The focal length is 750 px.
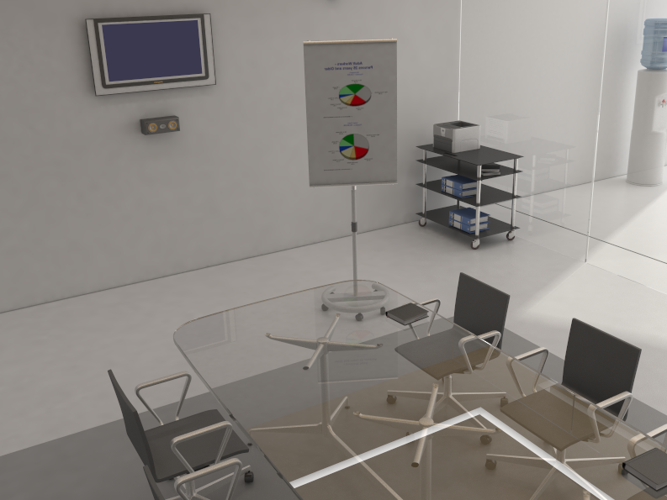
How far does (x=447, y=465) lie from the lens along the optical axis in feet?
9.46

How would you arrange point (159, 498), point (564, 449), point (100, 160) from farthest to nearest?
1. point (100, 160)
2. point (564, 449)
3. point (159, 498)

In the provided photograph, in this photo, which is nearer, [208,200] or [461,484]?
[461,484]

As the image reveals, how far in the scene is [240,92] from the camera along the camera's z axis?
21.7 feet

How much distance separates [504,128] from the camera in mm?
7304

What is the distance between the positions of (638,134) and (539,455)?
12.7 feet

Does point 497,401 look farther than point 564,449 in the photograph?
Yes

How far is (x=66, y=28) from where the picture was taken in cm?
575

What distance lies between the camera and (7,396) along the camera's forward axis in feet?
16.1

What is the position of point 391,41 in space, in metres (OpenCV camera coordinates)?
(0.41, -1.48, 5.23)

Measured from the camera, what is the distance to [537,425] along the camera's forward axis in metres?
3.11

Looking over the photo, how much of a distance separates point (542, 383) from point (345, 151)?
262 centimetres

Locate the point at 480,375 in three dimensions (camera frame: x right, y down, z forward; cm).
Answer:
(69, 59, 351)

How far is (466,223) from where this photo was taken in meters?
7.18

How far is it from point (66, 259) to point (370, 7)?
357 centimetres

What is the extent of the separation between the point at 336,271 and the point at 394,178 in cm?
143

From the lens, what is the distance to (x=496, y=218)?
25.2 ft

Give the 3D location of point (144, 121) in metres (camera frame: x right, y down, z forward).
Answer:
(-1.55, -1.06, 6.14)

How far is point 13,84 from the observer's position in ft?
18.6

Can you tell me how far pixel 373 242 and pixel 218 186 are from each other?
5.44 ft

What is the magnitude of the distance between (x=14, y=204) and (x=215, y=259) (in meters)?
1.80

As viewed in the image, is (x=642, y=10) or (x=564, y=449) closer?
(x=564, y=449)

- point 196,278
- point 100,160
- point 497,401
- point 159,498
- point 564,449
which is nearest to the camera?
point 159,498
